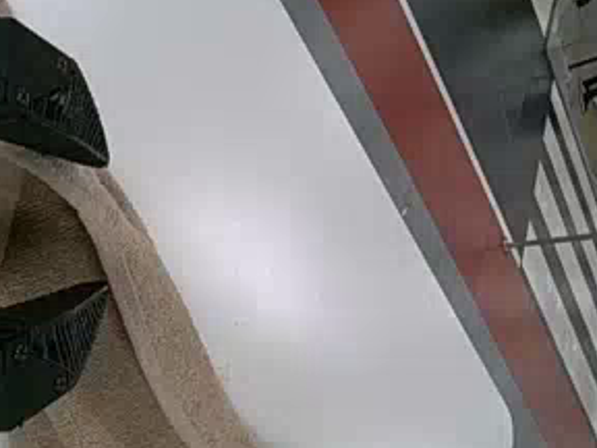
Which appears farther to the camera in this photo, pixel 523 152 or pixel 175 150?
pixel 523 152

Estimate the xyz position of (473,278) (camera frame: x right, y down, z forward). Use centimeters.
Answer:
(105.1, 33.3, 279.3)

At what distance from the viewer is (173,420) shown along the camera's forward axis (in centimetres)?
25.7

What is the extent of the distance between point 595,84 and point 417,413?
774.7 cm

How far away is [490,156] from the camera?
3431mm

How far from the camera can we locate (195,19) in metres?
0.34

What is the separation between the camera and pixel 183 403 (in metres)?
0.27

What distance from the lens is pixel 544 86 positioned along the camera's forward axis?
17.287 feet

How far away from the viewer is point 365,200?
478mm

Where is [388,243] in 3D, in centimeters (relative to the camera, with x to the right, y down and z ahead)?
(9.7, 2.1, 49.6)

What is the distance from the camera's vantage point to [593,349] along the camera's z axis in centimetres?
482.0

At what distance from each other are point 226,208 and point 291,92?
5.61 inches

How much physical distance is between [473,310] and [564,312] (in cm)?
207.1

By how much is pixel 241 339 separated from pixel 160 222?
0.341 feet

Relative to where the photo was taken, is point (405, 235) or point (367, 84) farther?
point (367, 84)

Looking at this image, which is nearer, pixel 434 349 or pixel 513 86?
pixel 434 349

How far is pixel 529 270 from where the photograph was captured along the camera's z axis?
12.095ft

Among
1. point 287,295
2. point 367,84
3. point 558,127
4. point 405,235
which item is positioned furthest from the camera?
point 558,127

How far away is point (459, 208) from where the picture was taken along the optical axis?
9.196 feet

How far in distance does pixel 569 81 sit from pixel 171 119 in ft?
22.69

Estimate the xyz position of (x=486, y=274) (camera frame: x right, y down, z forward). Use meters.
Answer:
(1.193, 0.326, 2.961)

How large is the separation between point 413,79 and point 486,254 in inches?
48.84

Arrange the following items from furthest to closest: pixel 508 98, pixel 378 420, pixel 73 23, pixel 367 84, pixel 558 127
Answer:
pixel 558 127 → pixel 508 98 → pixel 367 84 → pixel 378 420 → pixel 73 23
